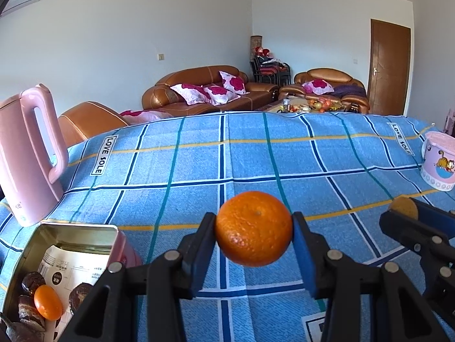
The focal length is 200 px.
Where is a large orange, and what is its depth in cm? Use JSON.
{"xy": [254, 226], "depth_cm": 9.9}
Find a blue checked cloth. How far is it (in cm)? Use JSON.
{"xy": [338, 169], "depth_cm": 29.3}
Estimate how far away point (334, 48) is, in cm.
322.8
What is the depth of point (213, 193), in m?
0.25
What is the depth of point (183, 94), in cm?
205.7
